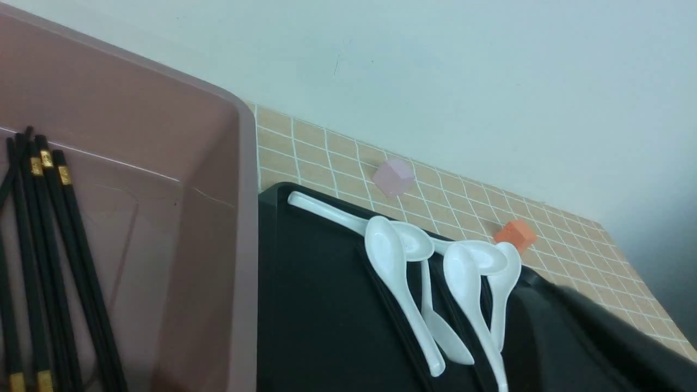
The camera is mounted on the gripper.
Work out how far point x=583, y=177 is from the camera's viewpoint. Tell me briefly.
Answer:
It's roughly 83.1 cm from the lens.
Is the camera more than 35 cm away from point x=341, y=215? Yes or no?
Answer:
Yes.
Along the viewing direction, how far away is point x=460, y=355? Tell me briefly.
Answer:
I'd estimate 44.7 cm.
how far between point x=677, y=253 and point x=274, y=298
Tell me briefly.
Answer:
About 96.2 cm apart.
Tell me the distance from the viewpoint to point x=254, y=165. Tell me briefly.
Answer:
It's about 36.8 cm away.
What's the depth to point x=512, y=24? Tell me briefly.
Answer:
Looks like 61.7 cm.
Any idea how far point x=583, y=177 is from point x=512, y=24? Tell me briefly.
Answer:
approx 33.9 cm
